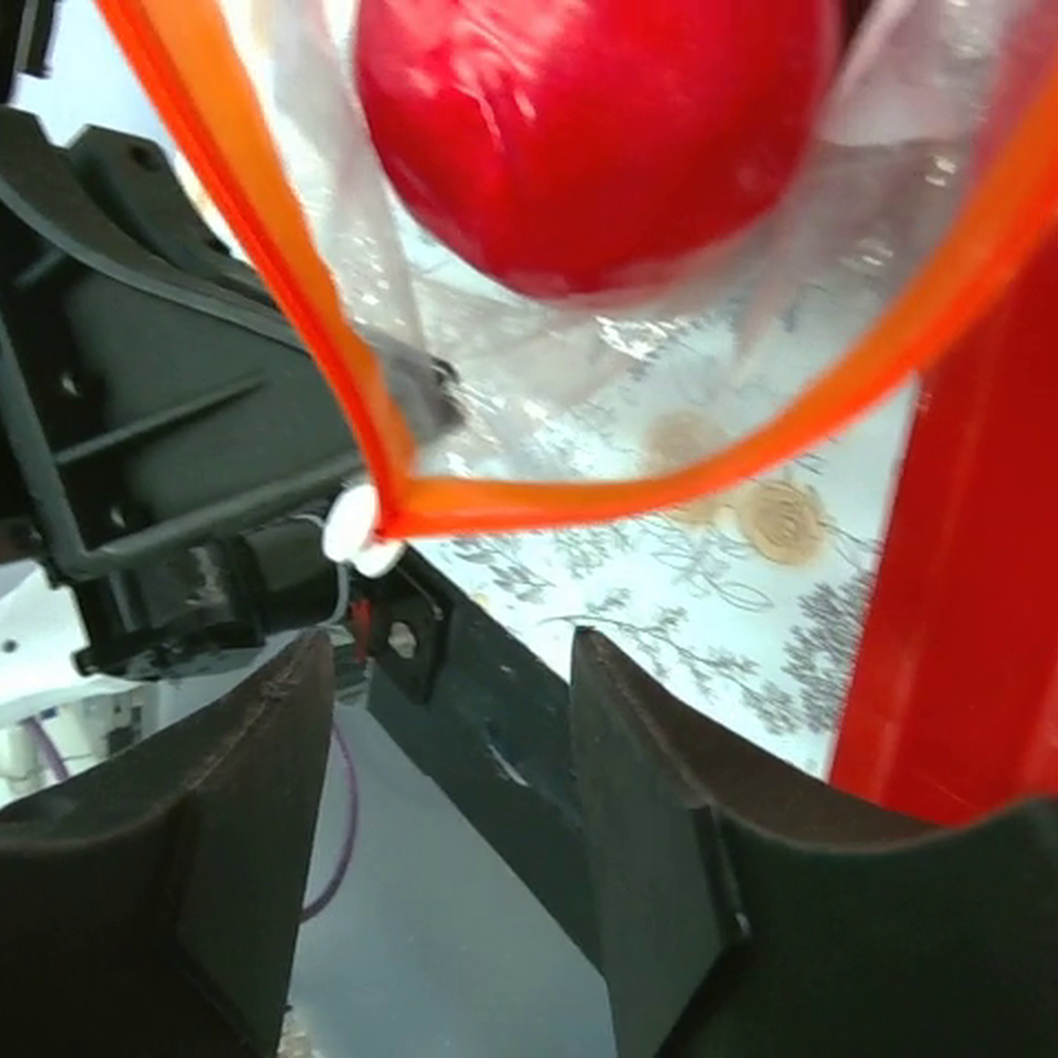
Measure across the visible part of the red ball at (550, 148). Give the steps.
Real size ≈ 6.4 cm
Edges: (378, 148), (803, 148)
Size in the image = 803 - 378 = 425 px
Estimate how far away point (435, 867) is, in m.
0.494
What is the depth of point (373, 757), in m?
0.528
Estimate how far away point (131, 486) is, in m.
0.185
